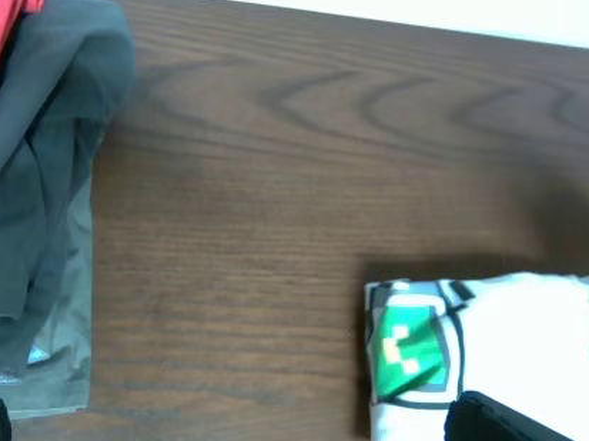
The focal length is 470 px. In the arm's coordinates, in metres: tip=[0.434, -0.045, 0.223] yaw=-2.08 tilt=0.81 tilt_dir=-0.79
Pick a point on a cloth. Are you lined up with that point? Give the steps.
Cloth: pixel (506, 337)
Going straight down, the gripper lands at: (130, 405)
Gap right in the image ≈ 0.250 m
Gap up in the image ≈ 0.047 m
Image right, in the arm's axes = (cos(yaw), sin(yaw)) = (cos(-2.08), sin(-2.08)) = (-0.487, -0.873)
Image up, in the arm's axes = (-sin(yaw), cos(yaw)) = (0.873, -0.487)
Move = gap right × image right + gap up × image up = 0.250 × (-0.487, -0.873) + 0.047 × (0.873, -0.487) = (-0.081, -0.241) m
New position = tip + move = (0.434, -0.045) + (-0.081, -0.241) = (0.353, -0.286) m
Distance to move = √((-0.081)² + (-0.241)²) = 0.254 m
Lined up (within 0.02 m)? 0.254 ≥ 0.02, so no
